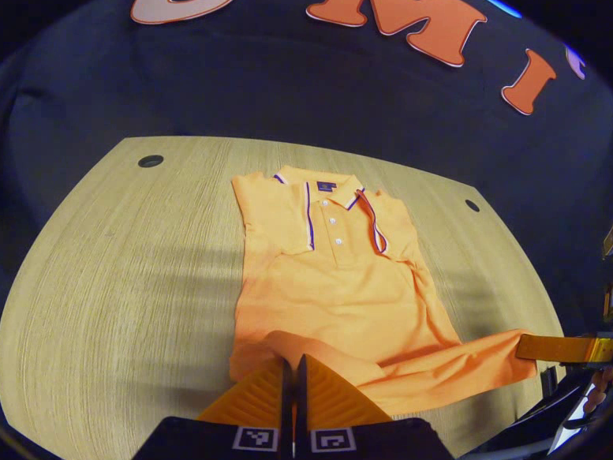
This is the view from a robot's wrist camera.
depth of the orange polo shirt at pixel column 332, row 289	30.8cm
Distance (point column 448, row 280, the orange polo shirt at pixel column 332, row 289)	22.4cm
Euclidean point column 188, row 259–the wooden table at pixel column 121, row 297	10.4cm
point column 188, row 259 observed depth	29.5cm
distance from camera to the wooden table at pixel column 121, row 297	22.7cm
point column 313, row 180 distance to camera	51.1cm
point column 439, row 145 distance from viewpoint	59.8cm
est. distance point column 439, row 145 to point column 313, row 180	39.5cm
